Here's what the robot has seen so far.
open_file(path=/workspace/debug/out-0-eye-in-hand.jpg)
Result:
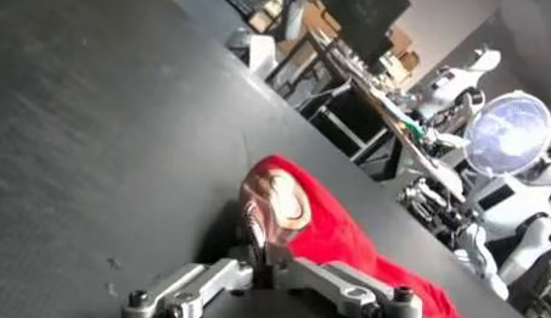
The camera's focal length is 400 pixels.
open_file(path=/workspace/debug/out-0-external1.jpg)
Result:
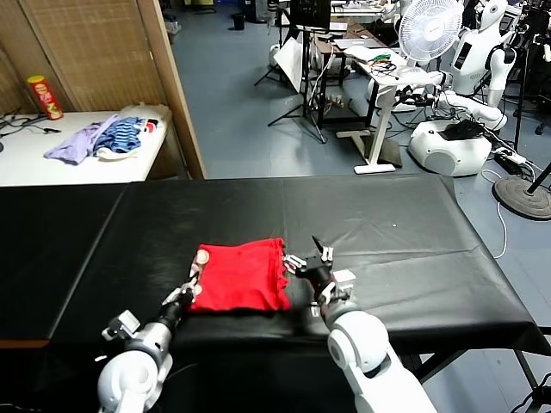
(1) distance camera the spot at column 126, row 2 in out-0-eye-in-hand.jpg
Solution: 0.40 m
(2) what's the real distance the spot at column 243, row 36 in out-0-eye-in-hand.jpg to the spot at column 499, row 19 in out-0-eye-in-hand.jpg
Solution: 5.01 m
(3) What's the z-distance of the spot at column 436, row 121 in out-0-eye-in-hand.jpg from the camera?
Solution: 2.96 m
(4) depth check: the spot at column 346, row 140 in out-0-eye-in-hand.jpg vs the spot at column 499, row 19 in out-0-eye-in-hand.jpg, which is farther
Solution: the spot at column 499, row 19 in out-0-eye-in-hand.jpg
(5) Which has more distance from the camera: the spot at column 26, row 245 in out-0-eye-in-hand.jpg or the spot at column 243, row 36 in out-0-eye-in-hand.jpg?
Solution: the spot at column 243, row 36 in out-0-eye-in-hand.jpg
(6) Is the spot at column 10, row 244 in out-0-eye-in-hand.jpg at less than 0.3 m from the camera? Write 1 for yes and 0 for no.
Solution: 1
